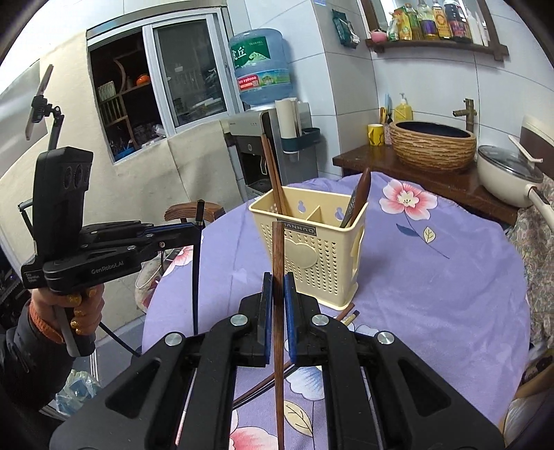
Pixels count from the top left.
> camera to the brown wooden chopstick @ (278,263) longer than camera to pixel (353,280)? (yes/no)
No
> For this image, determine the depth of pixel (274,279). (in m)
0.125 metres
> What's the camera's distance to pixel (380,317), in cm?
26.0 centimetres
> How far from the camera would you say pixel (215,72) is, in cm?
97.2 centimetres
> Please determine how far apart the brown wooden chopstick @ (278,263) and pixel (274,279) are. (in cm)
1.0 centimetres
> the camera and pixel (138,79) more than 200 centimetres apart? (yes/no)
No
